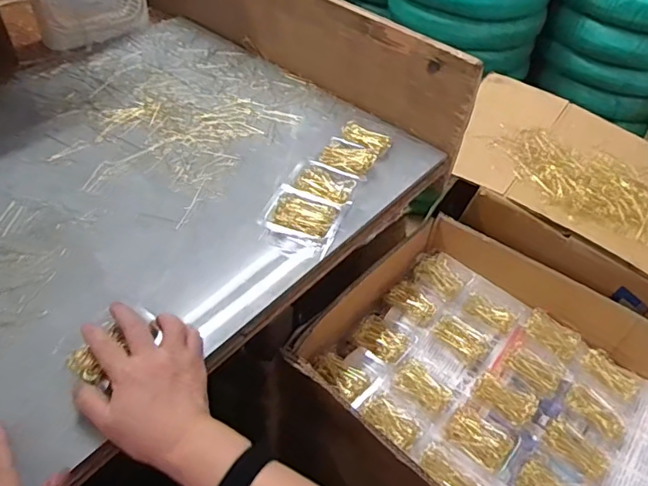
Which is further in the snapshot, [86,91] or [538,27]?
[538,27]

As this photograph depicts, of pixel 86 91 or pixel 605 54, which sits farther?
pixel 605 54

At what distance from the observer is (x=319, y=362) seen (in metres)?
0.668

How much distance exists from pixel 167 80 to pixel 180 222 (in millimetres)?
347

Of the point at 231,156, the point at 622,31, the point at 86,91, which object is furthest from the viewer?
the point at 622,31

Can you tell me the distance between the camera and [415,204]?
1119 mm

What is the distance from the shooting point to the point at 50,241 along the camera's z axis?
23.76 inches

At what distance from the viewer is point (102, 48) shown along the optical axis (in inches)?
35.80

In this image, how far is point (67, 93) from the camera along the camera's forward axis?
83.2 centimetres

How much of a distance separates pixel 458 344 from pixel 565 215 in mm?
295

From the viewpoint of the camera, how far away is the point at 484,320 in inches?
28.89

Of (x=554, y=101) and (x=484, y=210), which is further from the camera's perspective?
(x=554, y=101)

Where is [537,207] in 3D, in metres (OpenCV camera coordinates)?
(0.340, -0.057, 0.829)

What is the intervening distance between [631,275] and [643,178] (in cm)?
23.9

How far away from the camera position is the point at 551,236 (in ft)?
2.650

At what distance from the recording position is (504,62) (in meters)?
1.425

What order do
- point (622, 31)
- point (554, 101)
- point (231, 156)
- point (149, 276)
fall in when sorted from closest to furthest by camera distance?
point (149, 276) < point (231, 156) < point (554, 101) < point (622, 31)

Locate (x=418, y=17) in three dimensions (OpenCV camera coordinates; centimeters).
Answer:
(25.4, -60.6, 139.5)

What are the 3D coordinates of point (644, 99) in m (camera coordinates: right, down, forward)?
(0.908, -0.408, 1.474)

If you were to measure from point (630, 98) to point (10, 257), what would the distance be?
156.1 centimetres

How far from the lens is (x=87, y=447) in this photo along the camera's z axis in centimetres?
44.4

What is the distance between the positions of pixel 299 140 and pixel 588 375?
51.3cm

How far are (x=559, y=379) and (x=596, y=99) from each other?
1.096m
